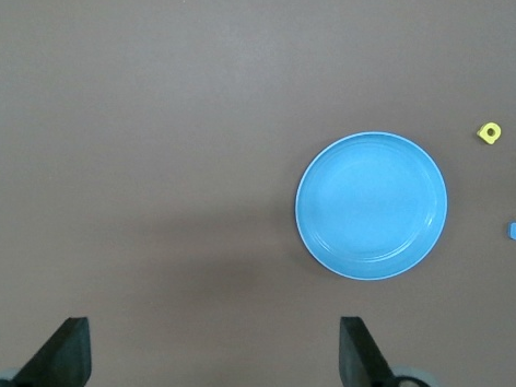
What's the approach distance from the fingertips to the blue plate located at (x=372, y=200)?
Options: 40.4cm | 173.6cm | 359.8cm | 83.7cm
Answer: 40.4cm
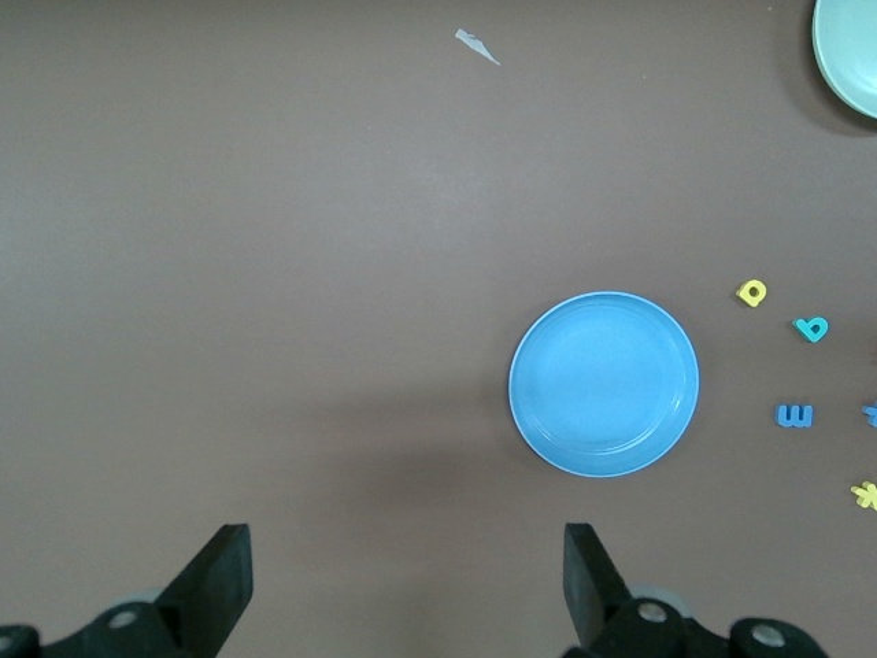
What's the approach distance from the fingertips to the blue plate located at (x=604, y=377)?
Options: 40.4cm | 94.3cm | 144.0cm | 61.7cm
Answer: 40.4cm
